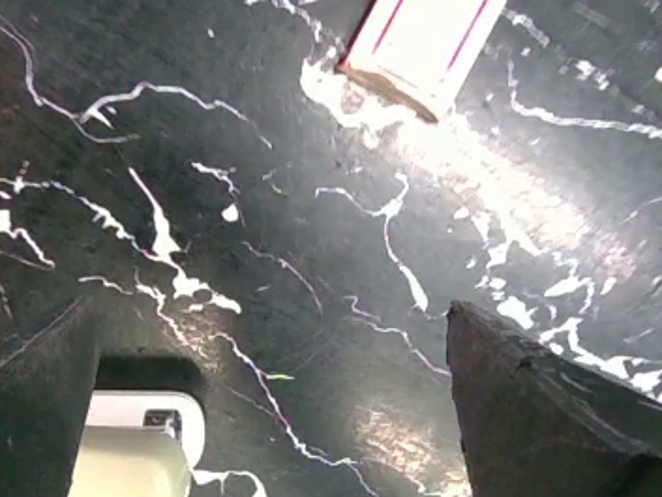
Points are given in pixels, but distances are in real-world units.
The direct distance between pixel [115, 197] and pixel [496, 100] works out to 6 inches.
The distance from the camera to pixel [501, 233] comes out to 11 inches.
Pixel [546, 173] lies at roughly 11 inches from the camera.
